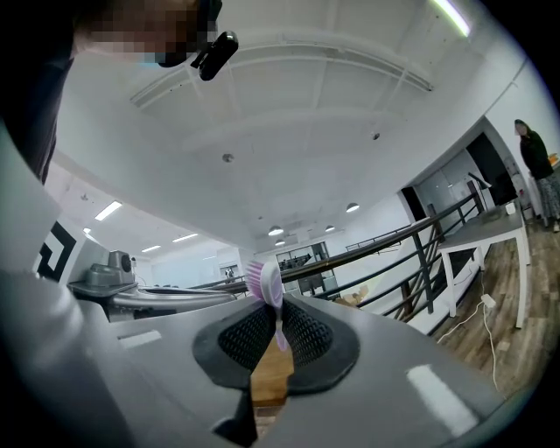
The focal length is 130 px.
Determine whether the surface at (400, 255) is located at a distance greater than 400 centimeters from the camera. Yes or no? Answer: No
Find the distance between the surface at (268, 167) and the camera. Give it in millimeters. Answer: 3237 millimeters
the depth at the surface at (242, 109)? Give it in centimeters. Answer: 174.8 centimeters
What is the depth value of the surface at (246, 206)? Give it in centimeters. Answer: 462.1 centimeters
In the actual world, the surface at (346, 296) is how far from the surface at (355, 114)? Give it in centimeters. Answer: 755.2 centimeters
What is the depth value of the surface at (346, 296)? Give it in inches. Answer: 241.0 inches
